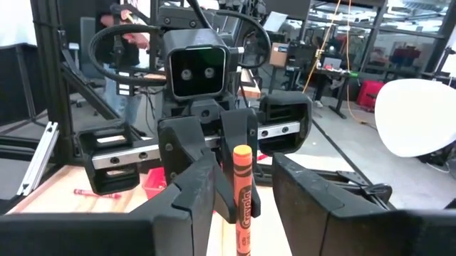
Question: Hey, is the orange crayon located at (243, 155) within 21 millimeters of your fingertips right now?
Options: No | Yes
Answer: Yes

